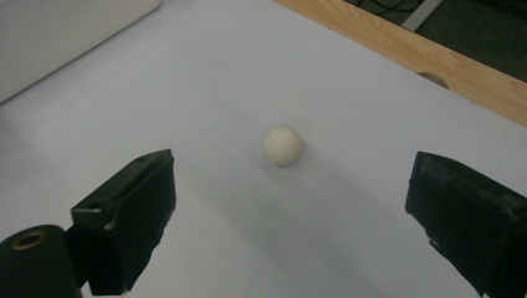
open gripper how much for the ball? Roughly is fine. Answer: roughly 40 mm
